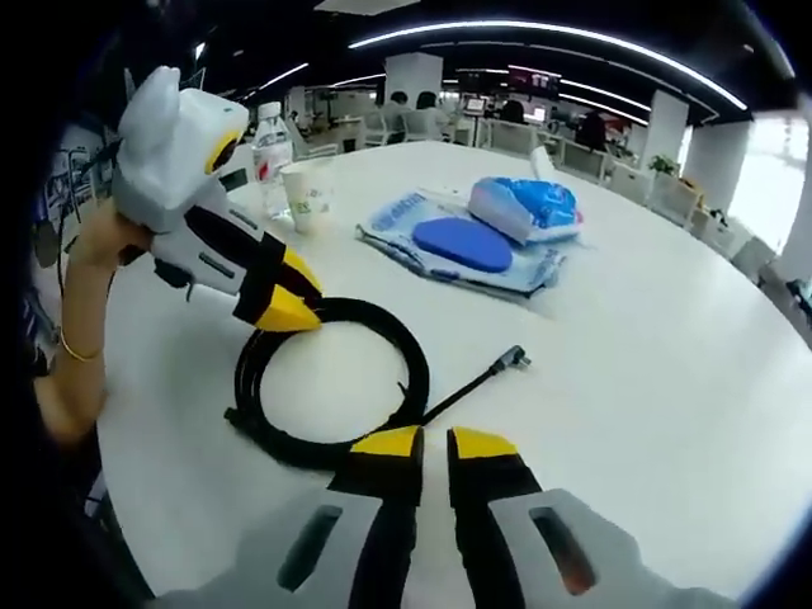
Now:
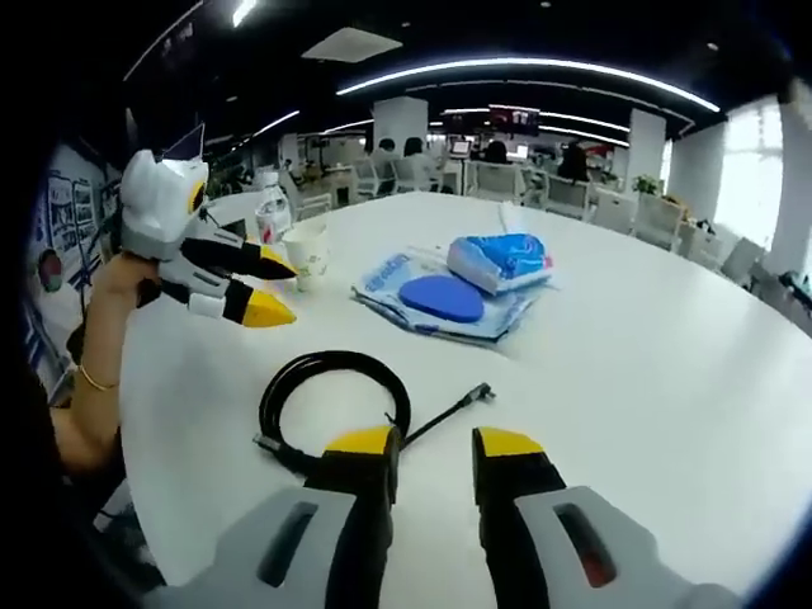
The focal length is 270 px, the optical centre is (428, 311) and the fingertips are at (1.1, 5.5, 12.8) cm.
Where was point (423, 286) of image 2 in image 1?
[441, 228]
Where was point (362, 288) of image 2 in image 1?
[369, 227]
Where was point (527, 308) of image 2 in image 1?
[561, 262]
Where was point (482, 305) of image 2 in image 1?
[510, 254]
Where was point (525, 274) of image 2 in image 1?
[558, 226]
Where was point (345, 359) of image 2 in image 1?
[347, 309]
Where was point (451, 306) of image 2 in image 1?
[473, 252]
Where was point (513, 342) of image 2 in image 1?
[545, 298]
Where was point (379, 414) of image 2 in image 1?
[391, 383]
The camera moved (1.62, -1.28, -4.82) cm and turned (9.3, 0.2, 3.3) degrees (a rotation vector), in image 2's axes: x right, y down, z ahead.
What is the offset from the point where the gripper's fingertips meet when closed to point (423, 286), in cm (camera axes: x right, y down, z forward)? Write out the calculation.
In image 1: (441, 228)
Lens distortion: small
Corrected for the turn = (441, 228) rotated by (-9.3, -0.2, -3.3) degrees = (436, 274)
Disparity in x = 436 - 423 = 13 px
Pixels from centre = 436 - 428 = 8 px
Depth = (focal length * move right - pixels from centre * move ahead) / disparity = (270 * 1.62 - 8 * (-4.82)) / 13 = (437.4 - (-38.56)) / 13 = 475.96 / 13 = 36.6 cm
Right of the camera ~ -0.8 cm
Down from the camera ~ -3.5 cm
From the fingertips = (right, down, depth) - fingertips = (-0.8, -3.5, 36.6) - (1.1, 5.5, 12.8) = (-1.9, -9.0, 23.8) cm
Would the fingertips close on that exact spot? no
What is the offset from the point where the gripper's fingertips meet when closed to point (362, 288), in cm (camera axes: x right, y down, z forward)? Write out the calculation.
In image 1: (369, 227)
Lens distortion: too large to triangulate
Depth ~ 35.1 cm
Right of the camera ~ -8.9 cm
Down from the camera ~ -3.1 cm
From the fingertips = (right, down, depth) - fingertips = (-8.9, -3.1, 35.1) - (1.1, 5.5, 12.8) = (-10.0, -8.6, 22.3) cm
Would the fingertips close on that exact spot? no
